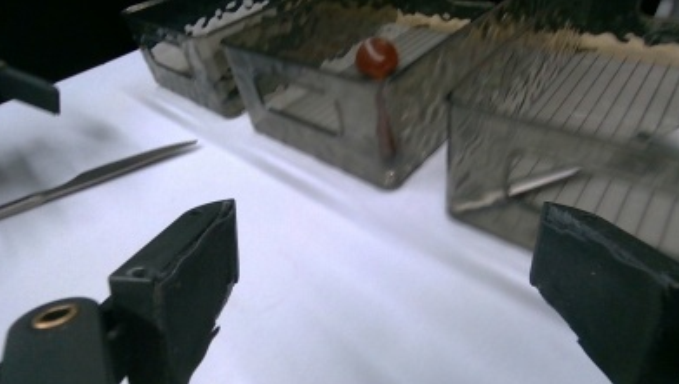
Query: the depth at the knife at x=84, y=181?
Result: 30.1 cm
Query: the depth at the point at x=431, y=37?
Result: 40.8 cm
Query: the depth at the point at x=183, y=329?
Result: 6.7 cm
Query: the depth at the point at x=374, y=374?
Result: 15.9 cm
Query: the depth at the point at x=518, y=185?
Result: 22.3 cm
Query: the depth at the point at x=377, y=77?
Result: 33.8 cm
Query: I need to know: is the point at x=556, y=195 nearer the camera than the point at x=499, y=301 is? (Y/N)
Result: N
